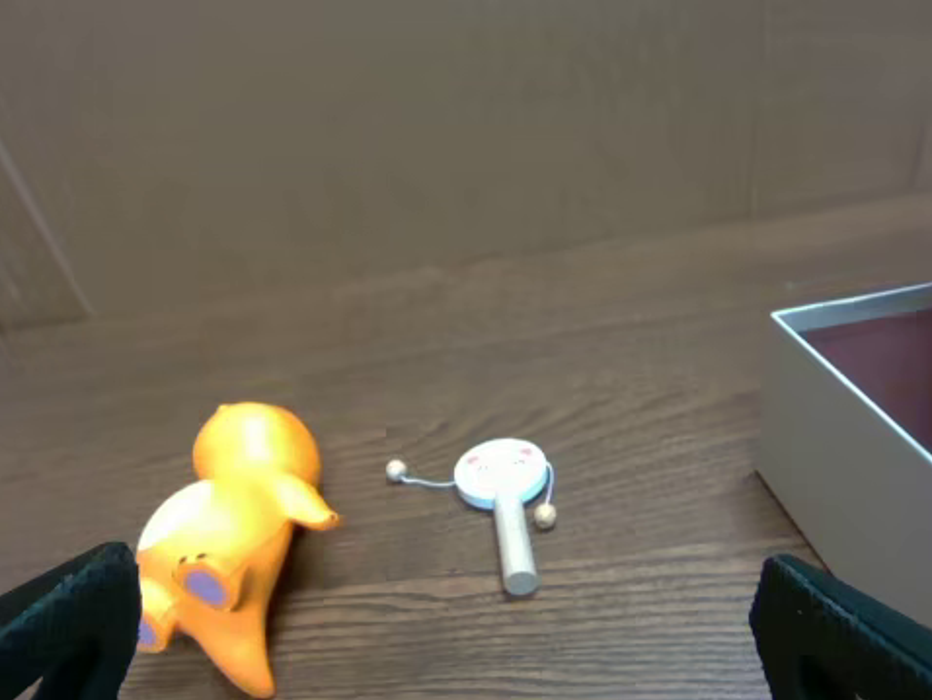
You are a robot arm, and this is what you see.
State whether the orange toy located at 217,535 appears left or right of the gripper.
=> Left
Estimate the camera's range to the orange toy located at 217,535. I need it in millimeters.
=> 247 mm
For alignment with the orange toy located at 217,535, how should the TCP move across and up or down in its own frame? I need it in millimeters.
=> Left: 92 mm, then down: 101 mm
